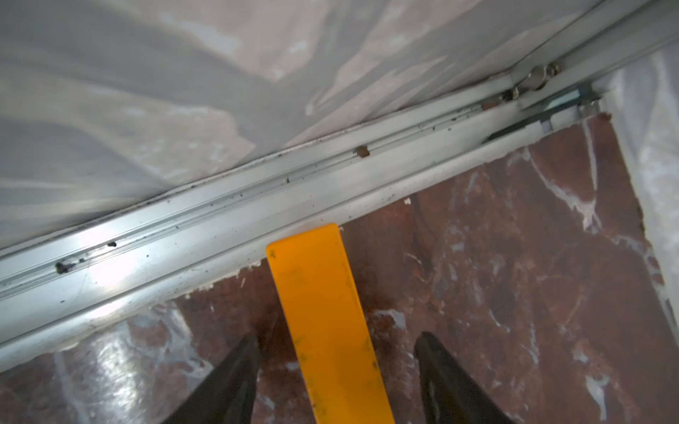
Q: Distance, the surface at column 130, row 92 to the aluminium rail at pixel column 220, row 216? Report lengths in mm.
A: roughly 83 mm
Q: Who's closer to the camera, the aluminium rail at pixel column 220, row 216 or the flat orange painted block at pixel column 312, row 271?
A: the flat orange painted block
Q: Is the surface at column 130, row 92 nearer than 200 mm to the camera or not? Return a boolean.
A: true
Q: what's the real distance the surface at column 216, row 300 to the surface at column 460, row 231
Report lengths in mm.
A: roughly 114 mm
